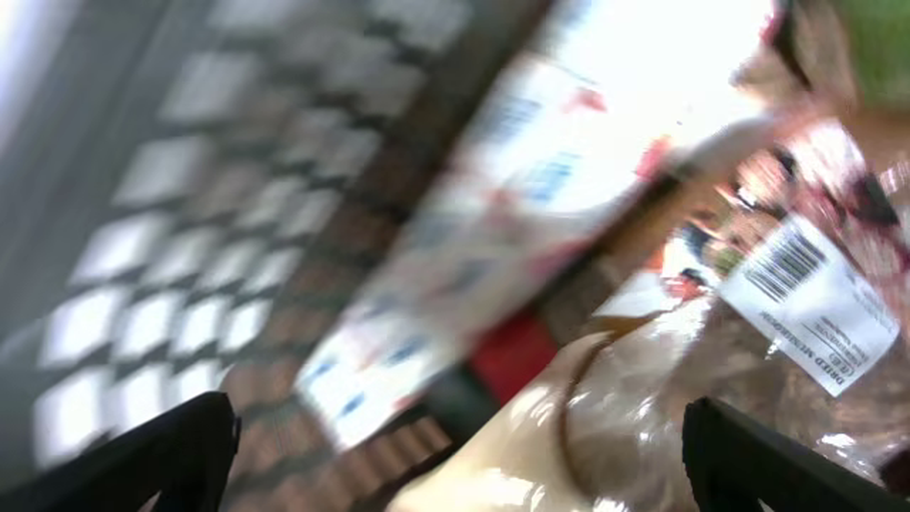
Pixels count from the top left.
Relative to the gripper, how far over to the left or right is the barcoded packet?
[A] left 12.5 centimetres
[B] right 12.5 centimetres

B

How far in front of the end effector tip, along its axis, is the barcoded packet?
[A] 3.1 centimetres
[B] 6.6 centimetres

B

